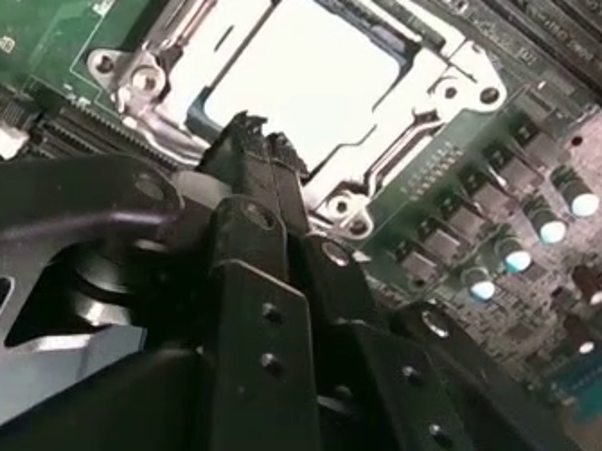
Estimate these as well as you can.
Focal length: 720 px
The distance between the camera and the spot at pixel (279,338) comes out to 3.5 inches.
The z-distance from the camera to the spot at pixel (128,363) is 3.2 inches.
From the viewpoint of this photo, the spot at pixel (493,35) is 7.9 inches away.
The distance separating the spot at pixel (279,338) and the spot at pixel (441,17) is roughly 5.2 inches.
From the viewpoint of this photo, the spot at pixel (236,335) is 3.3 inches away.
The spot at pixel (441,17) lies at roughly 7.7 inches from the camera.
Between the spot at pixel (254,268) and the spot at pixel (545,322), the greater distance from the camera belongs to the spot at pixel (545,322).
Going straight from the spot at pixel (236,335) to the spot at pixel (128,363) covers 0.5 inches.
